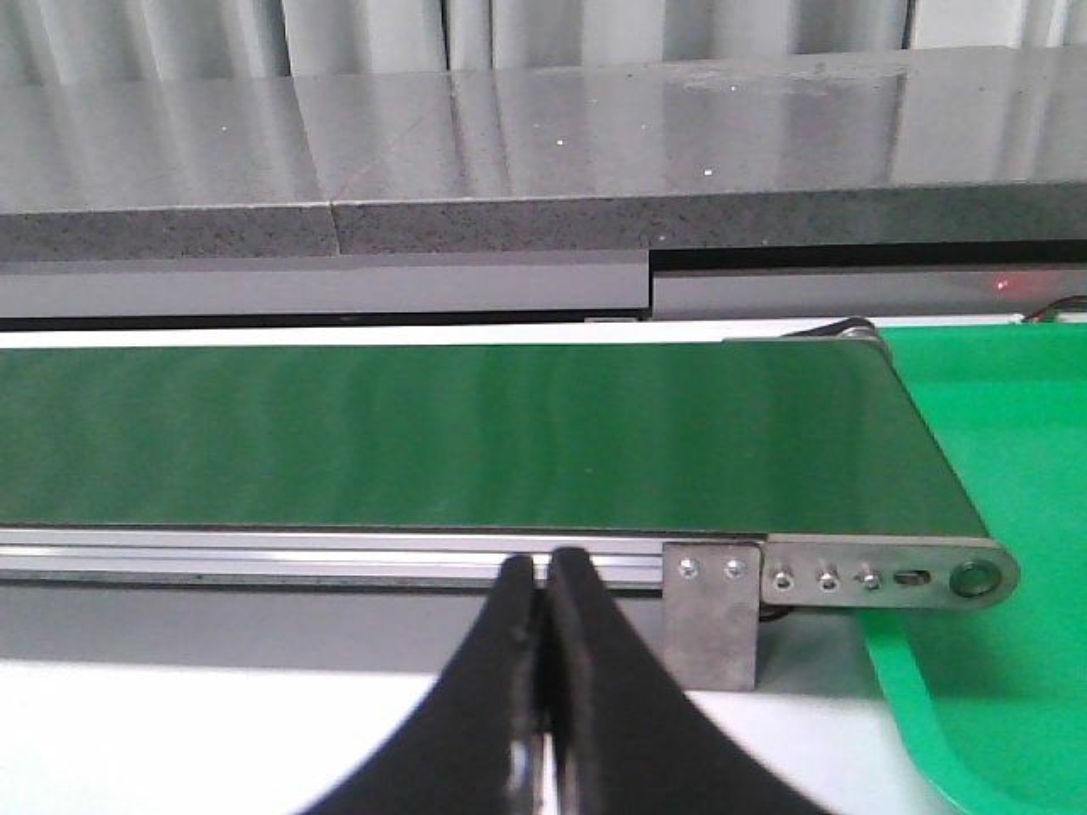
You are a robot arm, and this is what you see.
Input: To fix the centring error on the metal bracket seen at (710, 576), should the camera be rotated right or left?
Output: right
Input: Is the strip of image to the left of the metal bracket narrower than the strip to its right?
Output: no
